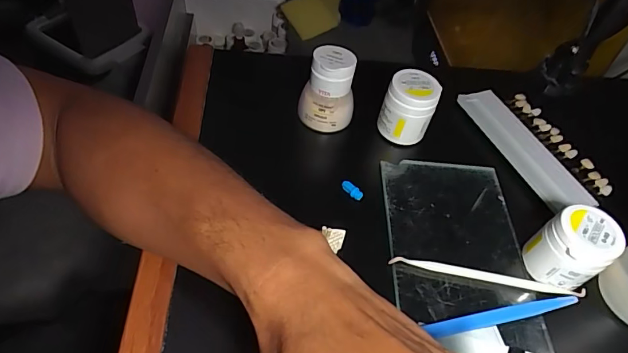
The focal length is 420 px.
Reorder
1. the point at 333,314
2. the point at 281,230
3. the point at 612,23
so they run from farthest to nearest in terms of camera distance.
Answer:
the point at 612,23 → the point at 281,230 → the point at 333,314

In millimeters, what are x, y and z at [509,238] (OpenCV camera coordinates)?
(151, 47, 325)

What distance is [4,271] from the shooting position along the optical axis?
1.046 metres

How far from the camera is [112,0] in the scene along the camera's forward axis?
3.537ft

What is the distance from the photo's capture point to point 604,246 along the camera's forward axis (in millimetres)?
274

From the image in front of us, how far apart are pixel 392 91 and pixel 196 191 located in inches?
7.75

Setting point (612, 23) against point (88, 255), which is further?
point (88, 255)

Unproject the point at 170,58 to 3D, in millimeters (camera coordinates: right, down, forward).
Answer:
(-358, -295, 1052)

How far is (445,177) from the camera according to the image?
14.26 inches

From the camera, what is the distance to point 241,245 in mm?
211

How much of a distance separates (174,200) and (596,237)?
26.8 cm

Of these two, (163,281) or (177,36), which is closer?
(163,281)

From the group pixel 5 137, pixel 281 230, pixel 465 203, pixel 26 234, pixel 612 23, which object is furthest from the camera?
pixel 26 234

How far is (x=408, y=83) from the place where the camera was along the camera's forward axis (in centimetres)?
35.4

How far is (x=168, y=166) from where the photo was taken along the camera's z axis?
0.819 ft

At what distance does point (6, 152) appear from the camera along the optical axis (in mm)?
267

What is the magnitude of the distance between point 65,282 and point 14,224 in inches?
8.11

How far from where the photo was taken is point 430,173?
36.2cm

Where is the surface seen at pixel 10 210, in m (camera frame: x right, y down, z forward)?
(-0.790, 0.089, 1.097)

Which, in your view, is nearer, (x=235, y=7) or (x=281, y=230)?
(x=281, y=230)

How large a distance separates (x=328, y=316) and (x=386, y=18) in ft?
2.577

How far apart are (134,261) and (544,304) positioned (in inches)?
40.94
